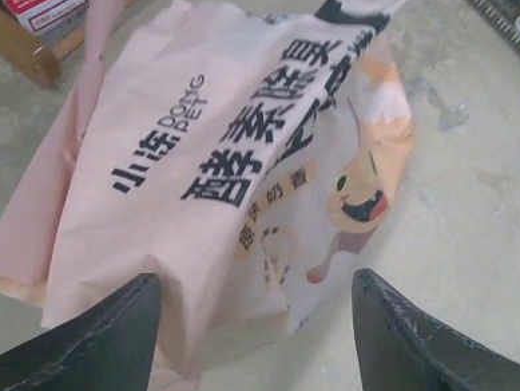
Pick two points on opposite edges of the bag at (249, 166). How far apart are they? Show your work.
Real size ≈ 16.4 cm
Endpoints: (73, 88), (378, 224)
Size in pixels = √((378 - 73)² + (224 - 88)²) = 334 px
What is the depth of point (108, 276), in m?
0.157
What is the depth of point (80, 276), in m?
0.159
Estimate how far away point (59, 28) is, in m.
0.350
